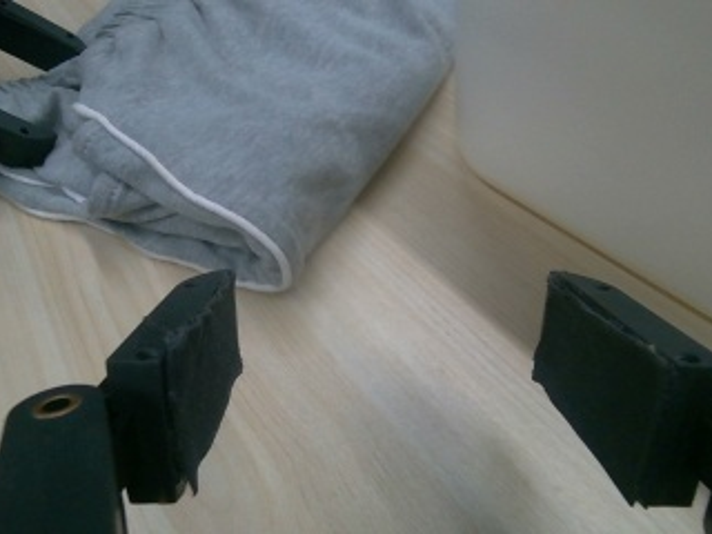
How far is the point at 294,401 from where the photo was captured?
0.470ft

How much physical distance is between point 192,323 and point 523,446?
0.319ft

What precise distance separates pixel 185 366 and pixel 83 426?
1.5 cm

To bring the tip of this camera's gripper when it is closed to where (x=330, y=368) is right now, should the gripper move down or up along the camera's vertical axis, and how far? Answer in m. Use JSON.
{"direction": "down", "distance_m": 0.025}

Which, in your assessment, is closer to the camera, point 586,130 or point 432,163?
point 586,130

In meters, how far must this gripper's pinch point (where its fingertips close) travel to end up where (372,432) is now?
0.046

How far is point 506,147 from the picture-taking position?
0.526 ft

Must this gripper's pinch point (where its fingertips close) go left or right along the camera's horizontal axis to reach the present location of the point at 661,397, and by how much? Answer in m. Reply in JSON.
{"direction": "right", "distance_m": 0.034}

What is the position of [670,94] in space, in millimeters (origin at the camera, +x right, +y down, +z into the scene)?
(70, -39, 109)

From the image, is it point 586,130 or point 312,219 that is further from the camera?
point 312,219

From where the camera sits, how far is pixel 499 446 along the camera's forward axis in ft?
0.429

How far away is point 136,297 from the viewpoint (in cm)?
17.0

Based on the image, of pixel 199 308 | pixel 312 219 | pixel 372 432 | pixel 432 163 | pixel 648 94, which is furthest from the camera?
pixel 432 163

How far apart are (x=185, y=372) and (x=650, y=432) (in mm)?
65

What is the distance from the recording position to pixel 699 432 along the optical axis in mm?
65

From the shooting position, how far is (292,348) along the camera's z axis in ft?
0.502

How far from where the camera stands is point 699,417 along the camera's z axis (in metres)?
0.064

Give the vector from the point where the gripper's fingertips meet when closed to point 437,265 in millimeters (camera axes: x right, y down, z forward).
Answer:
(21, -7, 53)

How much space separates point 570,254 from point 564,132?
0.144ft

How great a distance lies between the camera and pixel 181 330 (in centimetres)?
7.3

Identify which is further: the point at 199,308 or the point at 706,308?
the point at 706,308

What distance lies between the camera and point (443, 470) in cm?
12.9

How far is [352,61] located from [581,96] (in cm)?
9.8

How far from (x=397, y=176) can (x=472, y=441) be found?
0.103m

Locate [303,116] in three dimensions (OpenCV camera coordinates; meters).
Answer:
(-0.018, -0.051, 0.165)

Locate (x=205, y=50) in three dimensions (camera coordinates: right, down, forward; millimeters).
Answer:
(-62, -89, 197)

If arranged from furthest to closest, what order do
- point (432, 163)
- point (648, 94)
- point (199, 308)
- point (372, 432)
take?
point (432, 163) → point (372, 432) → point (648, 94) → point (199, 308)
